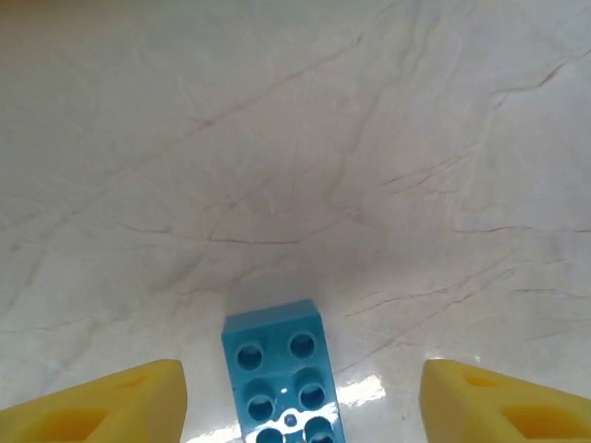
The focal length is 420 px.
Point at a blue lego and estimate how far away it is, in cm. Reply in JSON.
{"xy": [276, 345], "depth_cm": 13.0}
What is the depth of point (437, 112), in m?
0.15
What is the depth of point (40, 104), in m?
0.14
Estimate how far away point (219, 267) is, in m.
0.15
